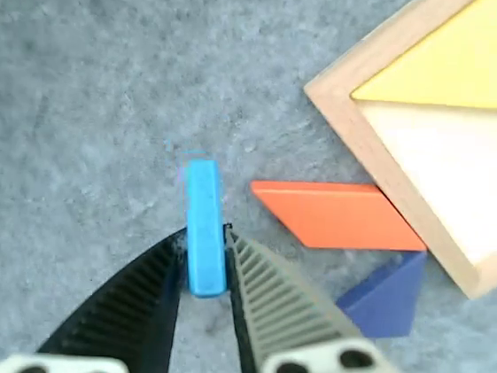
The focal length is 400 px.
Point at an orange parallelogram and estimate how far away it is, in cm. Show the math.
Pixel: (327, 214)
Edges: (337, 247), (339, 183)
Size in the image = √((339 - 337)² + (247 - 183)²) = 64 px
Actual size ≈ 2.6 cm
Distance from the camera = focal length × actual size / size in the image = 400 × 2.6 / 64 = 16.2 cm
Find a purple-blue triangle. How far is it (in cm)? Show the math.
Pixel: (380, 305)
Edges: (375, 270), (413, 318)
Size in the image = √((413 - 375)² + (318 - 270)²) = 61 px
Actual size ≈ 2.7 cm
Distance from the camera = focal length × actual size / size in the image = 400 × 2.7 / 61 = 17.7 cm
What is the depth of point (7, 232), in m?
0.165
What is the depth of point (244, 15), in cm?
12.9
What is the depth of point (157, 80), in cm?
13.7
